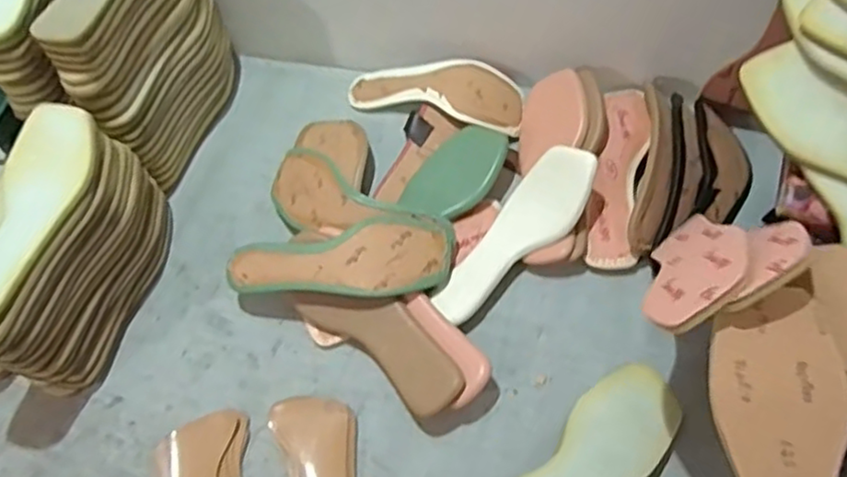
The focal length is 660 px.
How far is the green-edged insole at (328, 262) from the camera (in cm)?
67.1
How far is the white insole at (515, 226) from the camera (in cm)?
68.9
